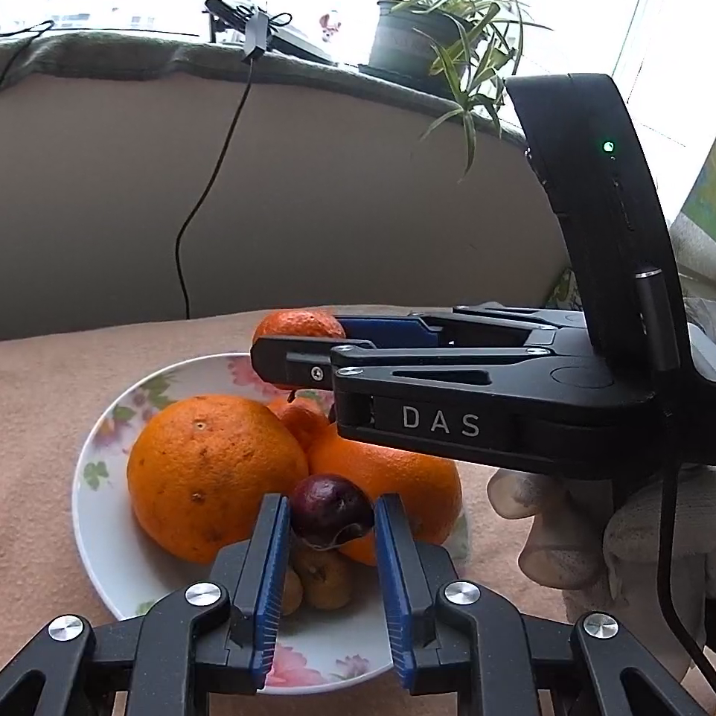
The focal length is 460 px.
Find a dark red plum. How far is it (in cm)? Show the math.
Pixel: (330, 507)
Edge pixels: (329, 474), (335, 550)
Span in pixels = √((335 - 329)² + (550 - 474)²) = 76 px
True span ≈ 2.1 cm
Depth = focal length · true span / span in pixels = 460 · 2.1 / 76 = 12.7 cm
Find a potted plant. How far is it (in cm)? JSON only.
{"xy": [408, 36], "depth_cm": 41.3}
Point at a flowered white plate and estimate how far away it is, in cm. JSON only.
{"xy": [96, 490], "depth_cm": 16.7}
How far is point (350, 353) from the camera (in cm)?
14.3
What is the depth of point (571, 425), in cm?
9.3
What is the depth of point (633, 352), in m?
0.097
